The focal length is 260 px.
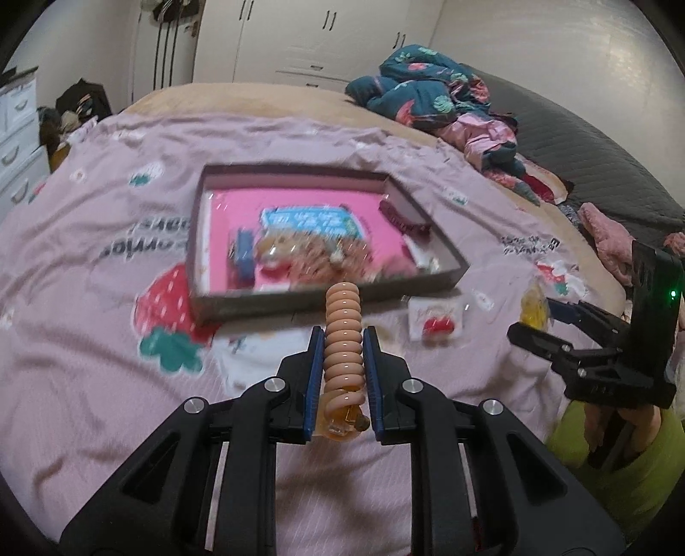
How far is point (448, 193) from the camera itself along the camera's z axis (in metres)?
0.499

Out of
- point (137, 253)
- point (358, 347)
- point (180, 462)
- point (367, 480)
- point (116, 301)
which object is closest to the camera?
point (180, 462)

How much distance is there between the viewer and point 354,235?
0.333m

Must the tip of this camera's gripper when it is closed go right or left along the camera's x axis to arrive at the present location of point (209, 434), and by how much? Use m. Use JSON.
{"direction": "left", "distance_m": 0.037}

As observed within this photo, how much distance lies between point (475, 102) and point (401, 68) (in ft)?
1.471

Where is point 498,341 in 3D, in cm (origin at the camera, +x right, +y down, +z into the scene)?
(18.1, 8.0, 25.8)

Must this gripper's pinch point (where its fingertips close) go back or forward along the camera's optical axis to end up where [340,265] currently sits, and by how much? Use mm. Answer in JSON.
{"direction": "forward", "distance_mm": 118}

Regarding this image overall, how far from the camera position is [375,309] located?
9.94 inches

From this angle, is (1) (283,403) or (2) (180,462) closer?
(2) (180,462)

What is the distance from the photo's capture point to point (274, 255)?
0.809 feet

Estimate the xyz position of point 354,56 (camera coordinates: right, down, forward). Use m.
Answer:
(0.120, -2.183, 2.000)

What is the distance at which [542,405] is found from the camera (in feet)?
0.684

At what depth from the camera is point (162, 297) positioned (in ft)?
0.641

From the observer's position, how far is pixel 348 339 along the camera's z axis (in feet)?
0.359

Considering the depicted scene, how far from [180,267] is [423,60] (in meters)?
1.566

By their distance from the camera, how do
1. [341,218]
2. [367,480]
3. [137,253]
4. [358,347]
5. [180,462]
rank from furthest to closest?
[341,218], [137,253], [367,480], [358,347], [180,462]

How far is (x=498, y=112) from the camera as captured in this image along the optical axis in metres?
1.403

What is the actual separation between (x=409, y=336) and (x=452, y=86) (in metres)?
1.350

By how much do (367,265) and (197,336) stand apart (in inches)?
6.87

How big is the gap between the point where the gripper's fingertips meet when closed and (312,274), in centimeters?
12.0

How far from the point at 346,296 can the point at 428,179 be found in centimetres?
45.8

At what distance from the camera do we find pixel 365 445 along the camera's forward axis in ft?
0.519

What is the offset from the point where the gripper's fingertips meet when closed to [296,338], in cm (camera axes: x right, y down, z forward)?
(-3.7, 1.9, 7.8)

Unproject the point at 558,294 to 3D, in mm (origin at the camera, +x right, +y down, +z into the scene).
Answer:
(398, 40, 365)

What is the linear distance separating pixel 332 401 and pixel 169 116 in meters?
0.733

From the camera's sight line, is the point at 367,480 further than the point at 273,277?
No

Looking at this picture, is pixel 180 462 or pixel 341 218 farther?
pixel 341 218
